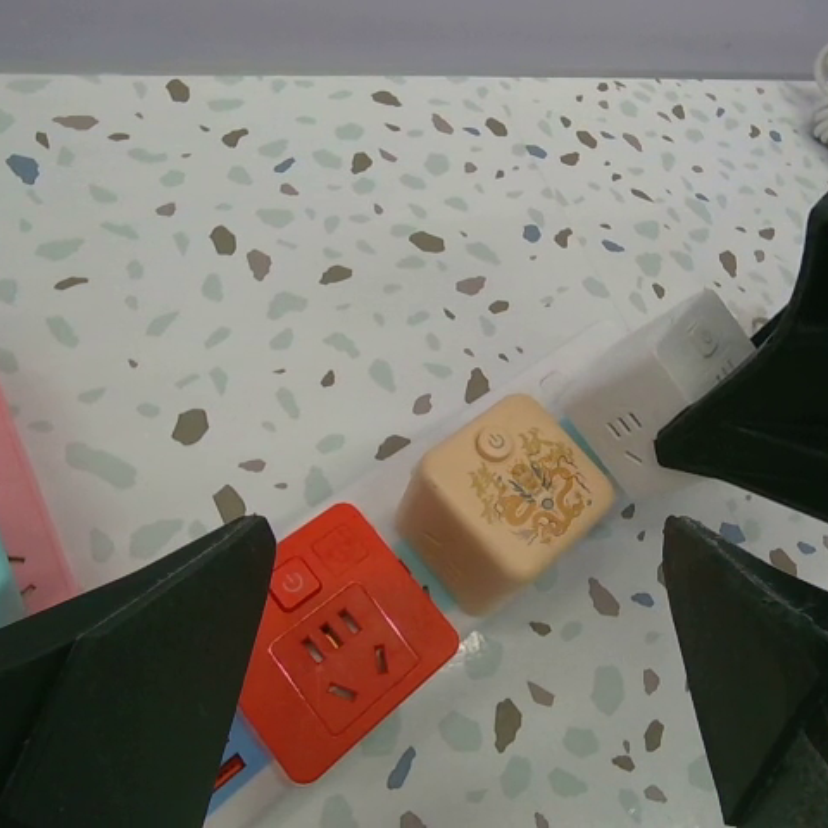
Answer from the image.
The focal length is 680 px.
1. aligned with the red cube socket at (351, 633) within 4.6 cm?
no
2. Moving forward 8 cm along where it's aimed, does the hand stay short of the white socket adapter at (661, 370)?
yes
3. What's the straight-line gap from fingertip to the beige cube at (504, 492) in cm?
8.2 cm
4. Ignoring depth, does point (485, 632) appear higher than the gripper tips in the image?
no
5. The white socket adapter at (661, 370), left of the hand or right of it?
right
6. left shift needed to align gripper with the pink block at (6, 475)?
yes
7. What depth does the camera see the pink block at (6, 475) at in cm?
24.1 cm
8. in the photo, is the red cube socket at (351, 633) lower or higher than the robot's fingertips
lower
